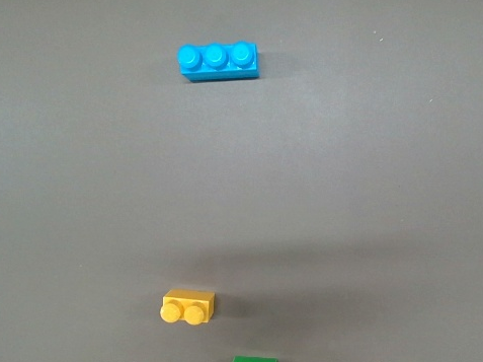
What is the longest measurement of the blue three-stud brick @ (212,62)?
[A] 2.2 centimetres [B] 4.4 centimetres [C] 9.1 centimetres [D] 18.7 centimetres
[C] 9.1 centimetres
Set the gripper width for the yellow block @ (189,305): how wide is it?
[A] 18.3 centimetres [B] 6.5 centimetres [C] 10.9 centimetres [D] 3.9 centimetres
[B] 6.5 centimetres
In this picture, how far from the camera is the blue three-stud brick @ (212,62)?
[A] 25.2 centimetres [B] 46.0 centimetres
[B] 46.0 centimetres
